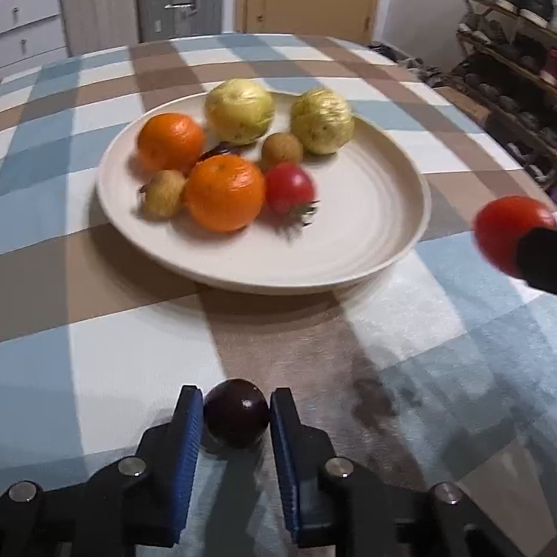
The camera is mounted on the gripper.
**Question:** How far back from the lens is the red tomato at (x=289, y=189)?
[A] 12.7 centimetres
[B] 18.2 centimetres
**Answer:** [B]

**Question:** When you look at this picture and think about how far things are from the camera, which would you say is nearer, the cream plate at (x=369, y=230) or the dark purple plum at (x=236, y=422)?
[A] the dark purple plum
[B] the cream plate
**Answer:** [A]

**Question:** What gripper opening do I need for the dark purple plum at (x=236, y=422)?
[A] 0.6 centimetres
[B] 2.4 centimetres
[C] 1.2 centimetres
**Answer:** [B]

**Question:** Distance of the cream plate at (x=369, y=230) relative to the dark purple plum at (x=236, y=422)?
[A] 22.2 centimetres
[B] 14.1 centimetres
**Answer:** [B]

